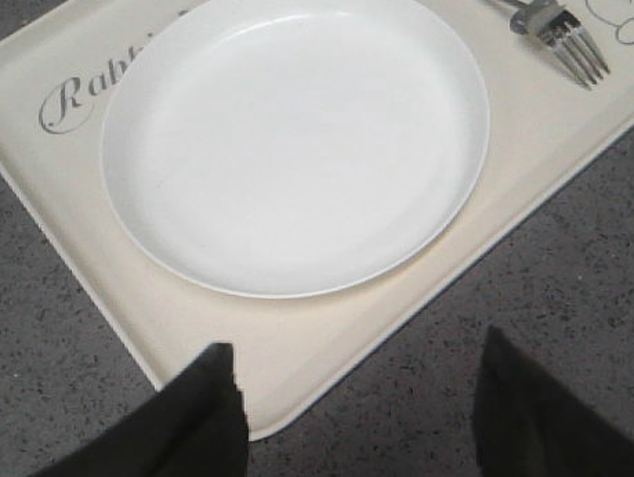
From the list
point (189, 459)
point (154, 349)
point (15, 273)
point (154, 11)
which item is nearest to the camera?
point (189, 459)

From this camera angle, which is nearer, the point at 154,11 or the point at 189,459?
the point at 189,459

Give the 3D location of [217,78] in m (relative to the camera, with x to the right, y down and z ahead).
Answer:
(-0.052, -0.085, 0.363)

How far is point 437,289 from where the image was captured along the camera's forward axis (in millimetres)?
288

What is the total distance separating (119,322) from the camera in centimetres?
30.4

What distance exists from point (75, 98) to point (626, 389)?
1.004 feet

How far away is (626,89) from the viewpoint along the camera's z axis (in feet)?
1.069

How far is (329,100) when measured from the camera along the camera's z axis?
0.346m

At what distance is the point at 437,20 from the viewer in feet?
1.114

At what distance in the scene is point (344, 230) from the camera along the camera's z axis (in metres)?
0.311

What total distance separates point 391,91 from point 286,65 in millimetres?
60

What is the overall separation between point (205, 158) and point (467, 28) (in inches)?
6.09

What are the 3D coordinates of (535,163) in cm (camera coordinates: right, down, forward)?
(10.3, -3.5, 31.4)

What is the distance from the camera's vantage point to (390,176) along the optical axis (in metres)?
0.320

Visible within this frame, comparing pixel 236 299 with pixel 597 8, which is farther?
pixel 597 8

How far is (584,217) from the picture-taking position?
29.8 centimetres

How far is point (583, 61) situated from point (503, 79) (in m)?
0.040

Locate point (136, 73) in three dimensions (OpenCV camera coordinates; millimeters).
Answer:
(-92, -84, 354)

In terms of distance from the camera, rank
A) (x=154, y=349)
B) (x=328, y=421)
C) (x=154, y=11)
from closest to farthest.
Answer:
1. (x=328, y=421)
2. (x=154, y=349)
3. (x=154, y=11)

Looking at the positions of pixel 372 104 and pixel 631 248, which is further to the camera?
pixel 372 104

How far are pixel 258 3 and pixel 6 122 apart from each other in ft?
0.485

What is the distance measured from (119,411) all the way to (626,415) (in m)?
0.205

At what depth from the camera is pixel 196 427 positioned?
92 millimetres
